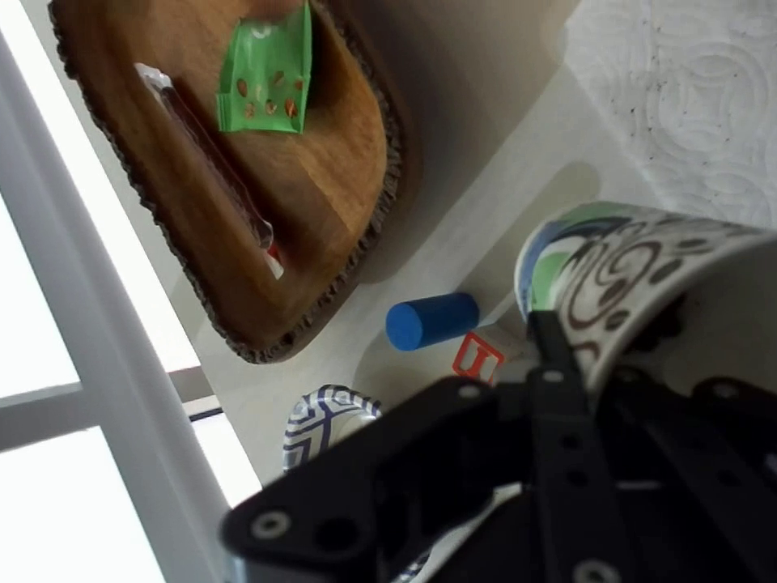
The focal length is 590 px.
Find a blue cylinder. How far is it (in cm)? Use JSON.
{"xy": [433, 319], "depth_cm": 35.2}
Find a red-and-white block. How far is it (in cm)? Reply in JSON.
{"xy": [478, 357], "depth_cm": 35.7}
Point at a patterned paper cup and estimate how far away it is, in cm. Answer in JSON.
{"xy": [635, 267], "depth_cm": 13.9}
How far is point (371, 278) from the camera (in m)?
0.45
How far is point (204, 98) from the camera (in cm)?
52.0
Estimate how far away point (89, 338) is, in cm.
64.2
